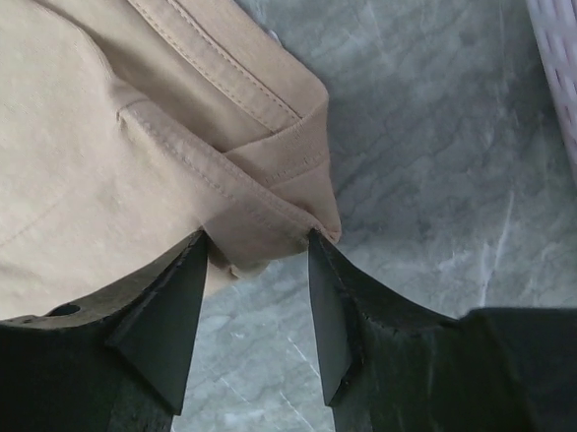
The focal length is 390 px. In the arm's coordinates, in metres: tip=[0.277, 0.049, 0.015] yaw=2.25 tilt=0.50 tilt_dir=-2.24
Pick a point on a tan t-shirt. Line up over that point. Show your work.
Tan t-shirt: at (127, 115)
Going straight down, the gripper lands at: (256, 241)
Gap right in the image ≈ -0.044 m
Gap up in the image ≈ 0.049 m
Image right, in the arm's axes = (cos(yaw), sin(yaw)) = (cos(2.25), sin(2.25)) = (-0.628, 0.778)
Image up, in the arm's axes = (-sin(yaw), cos(yaw)) = (-0.778, -0.628)
Move = gap right × image right + gap up × image up = -0.044 × (-0.628, 0.778) + 0.049 × (-0.778, -0.628) = (-0.010, -0.065) m
New position = tip + move = (0.277, 0.049) + (-0.010, -0.065) = (0.267, -0.016) m
Distance to move = √((-0.010)² + (-0.065)²) = 0.066 m
Lined up before the move (within 0.02 m)? 0.066 ≥ 0.02, so no
